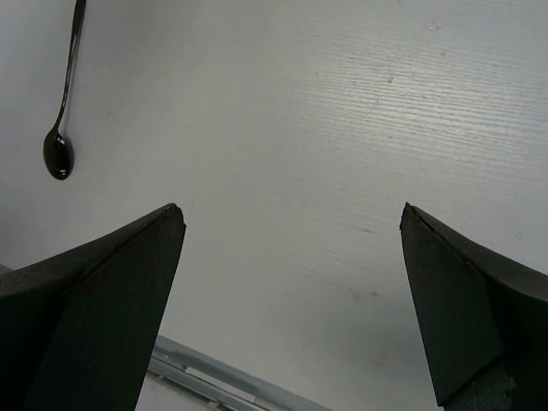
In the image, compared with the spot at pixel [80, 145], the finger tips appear lower.
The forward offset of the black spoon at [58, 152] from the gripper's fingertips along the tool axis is 0.21 m.
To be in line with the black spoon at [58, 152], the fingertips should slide 0.27 m to the left.
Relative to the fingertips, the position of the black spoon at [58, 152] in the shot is higher.
